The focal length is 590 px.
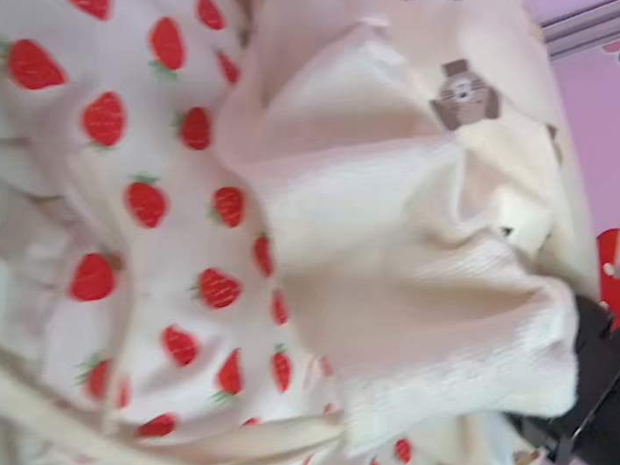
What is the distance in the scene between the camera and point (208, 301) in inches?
9.37

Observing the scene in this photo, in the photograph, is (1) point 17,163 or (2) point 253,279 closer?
(1) point 17,163

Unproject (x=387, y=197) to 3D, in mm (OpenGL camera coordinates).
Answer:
(30, 11, -219)

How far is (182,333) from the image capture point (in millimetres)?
230

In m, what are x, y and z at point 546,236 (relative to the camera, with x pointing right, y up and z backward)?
(0.115, -0.002, -0.272)

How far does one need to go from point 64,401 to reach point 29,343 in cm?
2.3

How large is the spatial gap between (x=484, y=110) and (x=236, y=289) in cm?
13.2

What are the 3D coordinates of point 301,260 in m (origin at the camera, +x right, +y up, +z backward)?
(-0.002, -0.011, -0.230)

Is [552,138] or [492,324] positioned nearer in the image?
[492,324]

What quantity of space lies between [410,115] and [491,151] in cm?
4.7

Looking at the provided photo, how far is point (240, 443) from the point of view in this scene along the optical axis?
0.796 ft

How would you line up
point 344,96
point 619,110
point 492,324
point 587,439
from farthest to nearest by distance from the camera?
1. point 619,110
2. point 587,439
3. point 344,96
4. point 492,324

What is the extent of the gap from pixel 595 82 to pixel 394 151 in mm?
638

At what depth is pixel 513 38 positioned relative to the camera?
0.961 ft

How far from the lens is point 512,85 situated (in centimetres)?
27.6

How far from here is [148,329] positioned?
0.225 meters

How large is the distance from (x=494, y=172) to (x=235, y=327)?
0.126m

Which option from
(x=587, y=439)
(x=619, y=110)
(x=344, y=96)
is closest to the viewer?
(x=344, y=96)

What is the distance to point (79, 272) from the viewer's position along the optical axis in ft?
0.730

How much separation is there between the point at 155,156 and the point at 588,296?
211mm

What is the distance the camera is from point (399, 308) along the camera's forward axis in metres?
0.219

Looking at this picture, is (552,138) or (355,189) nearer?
(355,189)

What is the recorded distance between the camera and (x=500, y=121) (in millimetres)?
262
